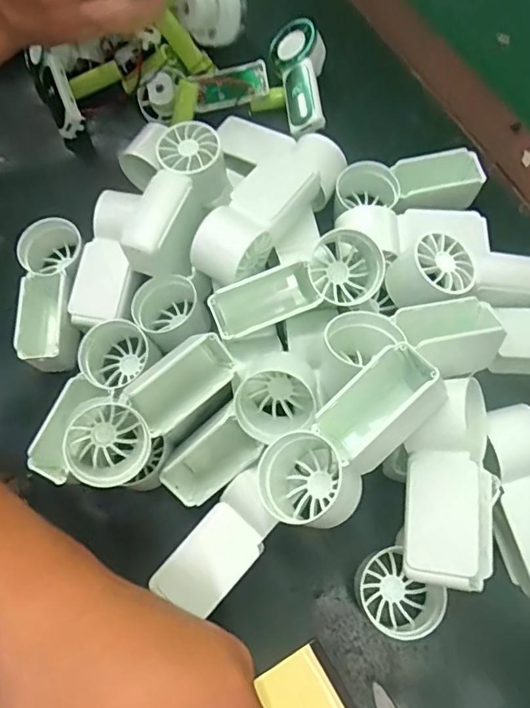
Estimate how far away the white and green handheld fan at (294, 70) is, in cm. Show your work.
Endpoints: (291, 21), (320, 130)
Physical span ≈ 8.0 cm
Span in the image = √((320 - 291)² + (130 - 21)²) = 113 px
Focal length ≈ 520 px
Depth = focal length × physical span / span in the image = 520 × 8.0 / 113 = 36.8 cm
